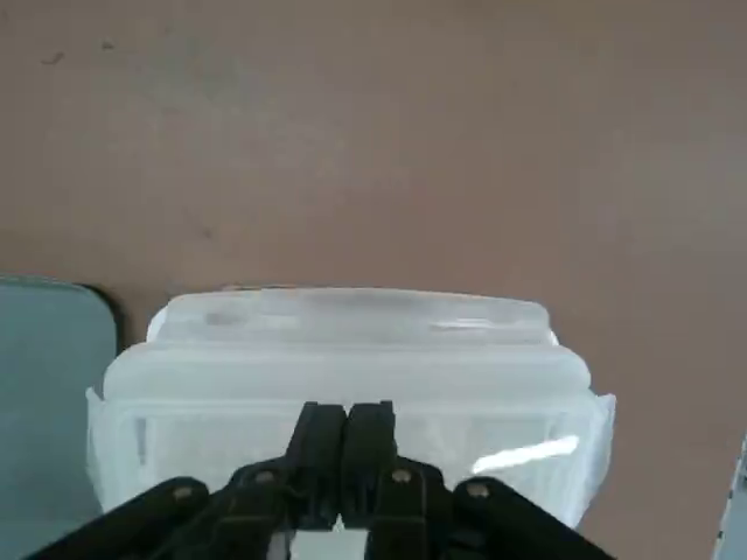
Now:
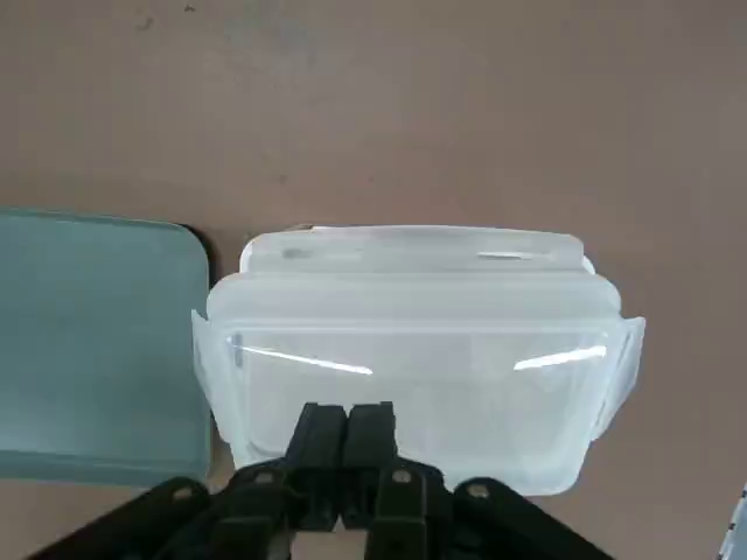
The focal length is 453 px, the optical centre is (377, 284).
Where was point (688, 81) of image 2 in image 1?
[628, 146]
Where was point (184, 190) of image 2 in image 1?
[91, 244]
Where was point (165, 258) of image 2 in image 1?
[61, 323]
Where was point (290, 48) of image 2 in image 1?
[221, 93]
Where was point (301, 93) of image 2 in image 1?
[233, 142]
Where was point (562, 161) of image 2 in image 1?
[511, 221]
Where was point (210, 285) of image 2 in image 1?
[117, 355]
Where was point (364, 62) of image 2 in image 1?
[303, 112]
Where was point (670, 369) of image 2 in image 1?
[629, 439]
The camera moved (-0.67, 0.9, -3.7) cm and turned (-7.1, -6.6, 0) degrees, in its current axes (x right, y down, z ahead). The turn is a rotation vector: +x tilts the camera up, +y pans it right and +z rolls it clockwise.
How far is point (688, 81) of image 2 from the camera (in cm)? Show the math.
Same point in image 1: (628, 146)
Lens distortion: small
Corrected for the turn = (628, 146) rotated by (7.1, 6.6, 0) degrees = (716, 68)
Parallax in x = 716 - 688 = 28 px
Pixels from centre = 716 - 377 = 339 px
Depth = (focal length · move right - pixels from centre · move ahead) / parallax = (453 · (-0.67) - 339 · (-3.7)) / 28 = (-303.51 - (-1254.3)) / 28 = 950.79 / 28 = 34.0 cm
